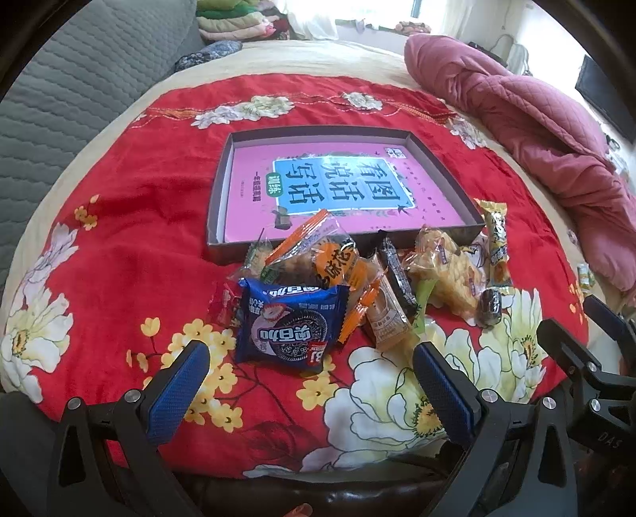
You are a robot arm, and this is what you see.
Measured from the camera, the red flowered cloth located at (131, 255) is 20.3 centimeters away.
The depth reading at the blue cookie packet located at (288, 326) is 15.8 centimeters.
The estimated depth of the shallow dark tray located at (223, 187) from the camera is 26.2 centimeters.
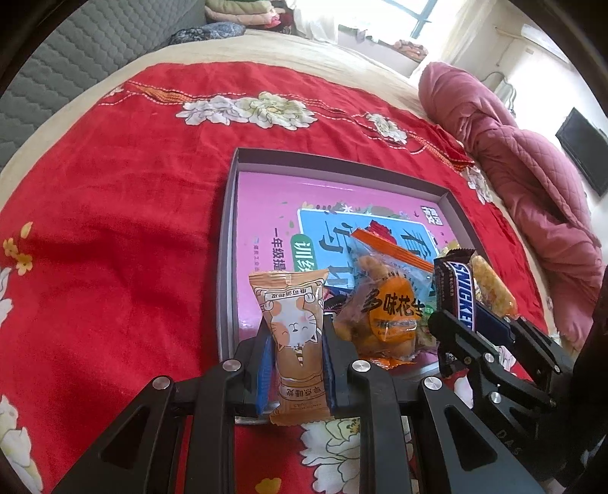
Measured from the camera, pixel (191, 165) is 20.4 centimeters away.
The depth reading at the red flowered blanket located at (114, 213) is 13.8 centimeters.
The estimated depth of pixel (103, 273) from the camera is 13.6 centimeters.
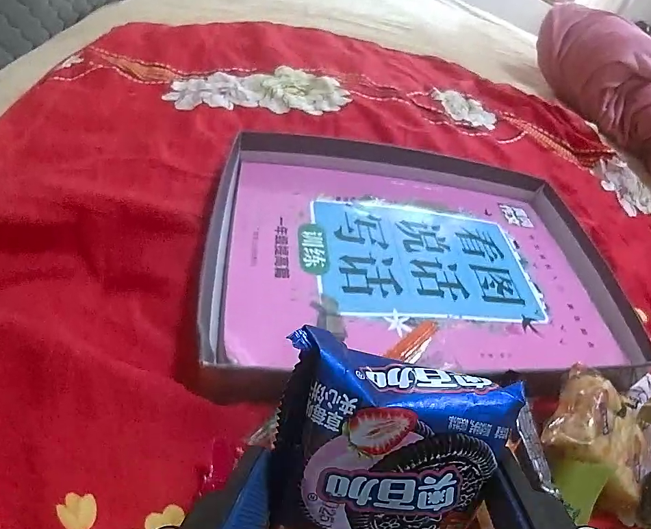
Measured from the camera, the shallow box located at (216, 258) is 24.5 centimeters away.
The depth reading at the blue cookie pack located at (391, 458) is 8.9 centimeters.
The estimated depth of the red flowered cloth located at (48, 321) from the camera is 20.3 centimeters.
